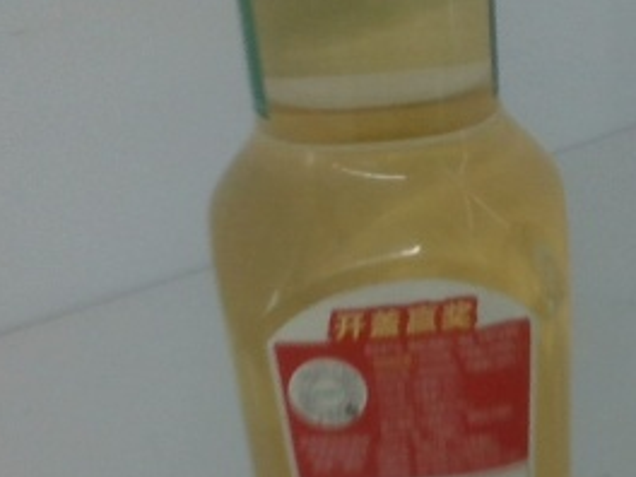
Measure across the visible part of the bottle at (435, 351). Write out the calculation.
Physical size ≈ 6.2 cm
Edge pixels: (231, 355), (566, 350)
Size in the image = √((566 − 231)² + (355 − 350)²) = 335 px
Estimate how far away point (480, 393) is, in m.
0.180
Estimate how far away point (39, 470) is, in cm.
35.5
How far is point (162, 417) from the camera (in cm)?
38.0
